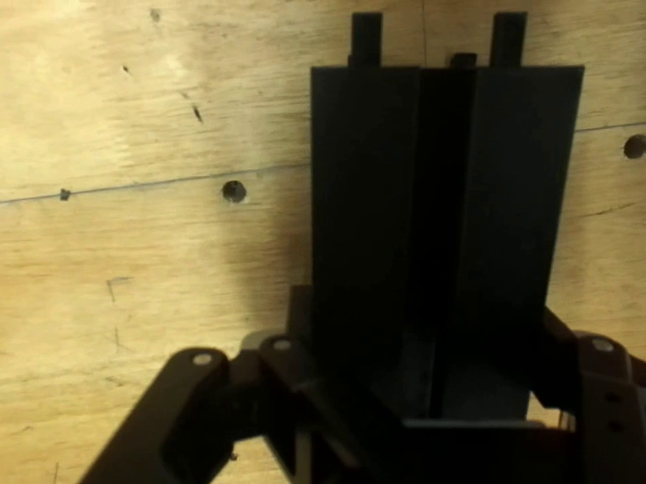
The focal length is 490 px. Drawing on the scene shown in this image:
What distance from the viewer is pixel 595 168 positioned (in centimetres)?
20.0

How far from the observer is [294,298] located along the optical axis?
0.149 metres

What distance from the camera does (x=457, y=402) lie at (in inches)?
5.69

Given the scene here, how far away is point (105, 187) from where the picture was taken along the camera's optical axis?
20.3 centimetres

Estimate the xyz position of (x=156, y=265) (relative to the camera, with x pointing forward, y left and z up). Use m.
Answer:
(0.214, 0.073, -0.010)

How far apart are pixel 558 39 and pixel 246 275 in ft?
0.506

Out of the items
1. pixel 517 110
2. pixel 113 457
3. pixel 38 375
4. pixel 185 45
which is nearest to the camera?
pixel 113 457

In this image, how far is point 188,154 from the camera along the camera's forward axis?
0.198 m

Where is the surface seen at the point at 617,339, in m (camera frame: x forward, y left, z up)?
(0.225, -0.134, -0.044)

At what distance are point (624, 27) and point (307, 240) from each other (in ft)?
0.473

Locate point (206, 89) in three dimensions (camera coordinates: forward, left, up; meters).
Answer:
(0.190, 0.045, 0.059)

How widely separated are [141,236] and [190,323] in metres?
0.045

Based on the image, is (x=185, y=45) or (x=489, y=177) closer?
(x=489, y=177)

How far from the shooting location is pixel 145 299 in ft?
0.719

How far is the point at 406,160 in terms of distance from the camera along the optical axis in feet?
0.400

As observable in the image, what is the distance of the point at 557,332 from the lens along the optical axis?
0.434 feet

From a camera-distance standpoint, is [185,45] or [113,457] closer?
[113,457]

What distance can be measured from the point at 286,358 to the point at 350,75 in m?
0.068

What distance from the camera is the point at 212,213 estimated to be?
0.207 meters

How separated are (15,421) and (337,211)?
21.2 centimetres

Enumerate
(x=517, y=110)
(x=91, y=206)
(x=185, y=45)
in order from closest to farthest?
(x=517, y=110) < (x=185, y=45) < (x=91, y=206)

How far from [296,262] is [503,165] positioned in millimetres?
111
